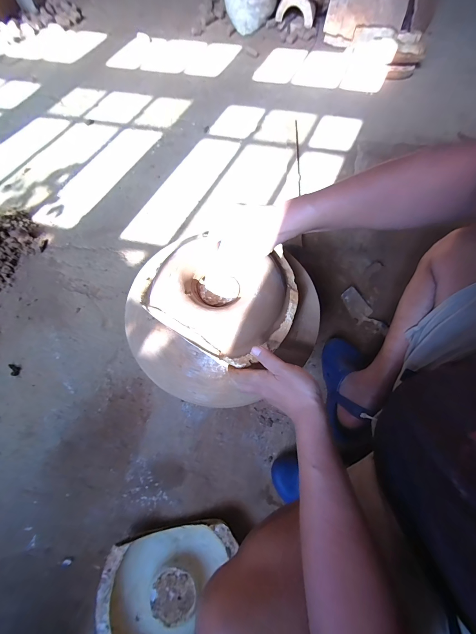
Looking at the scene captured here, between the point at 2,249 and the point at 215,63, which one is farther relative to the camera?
the point at 215,63

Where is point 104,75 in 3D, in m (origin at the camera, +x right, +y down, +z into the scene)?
(-0.708, -1.286, 1.403)

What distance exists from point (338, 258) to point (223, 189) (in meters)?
0.541

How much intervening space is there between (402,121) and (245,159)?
0.929 metres

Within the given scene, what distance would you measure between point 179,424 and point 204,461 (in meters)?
0.114

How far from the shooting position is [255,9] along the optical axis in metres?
1.475

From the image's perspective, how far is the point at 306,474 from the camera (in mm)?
303

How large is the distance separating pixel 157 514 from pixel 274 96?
5.920 feet

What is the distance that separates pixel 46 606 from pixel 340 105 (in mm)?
2206

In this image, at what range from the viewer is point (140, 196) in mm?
1083

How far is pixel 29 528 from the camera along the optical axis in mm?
629

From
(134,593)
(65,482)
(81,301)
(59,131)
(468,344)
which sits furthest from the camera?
(59,131)

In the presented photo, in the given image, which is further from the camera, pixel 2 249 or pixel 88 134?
pixel 88 134

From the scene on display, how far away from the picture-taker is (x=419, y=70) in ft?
4.577

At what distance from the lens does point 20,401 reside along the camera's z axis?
0.744m

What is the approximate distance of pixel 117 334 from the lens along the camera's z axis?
829 mm

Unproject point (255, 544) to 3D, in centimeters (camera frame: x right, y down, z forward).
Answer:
(2.1, 27.3, 31.6)

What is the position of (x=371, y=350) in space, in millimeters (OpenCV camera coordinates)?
(418, 104, 825)

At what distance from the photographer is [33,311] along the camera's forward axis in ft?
2.841

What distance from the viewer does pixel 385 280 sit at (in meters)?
0.870

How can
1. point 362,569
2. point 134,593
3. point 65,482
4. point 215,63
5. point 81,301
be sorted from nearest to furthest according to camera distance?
point 362,569
point 134,593
point 65,482
point 81,301
point 215,63

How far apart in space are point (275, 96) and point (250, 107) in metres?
0.178
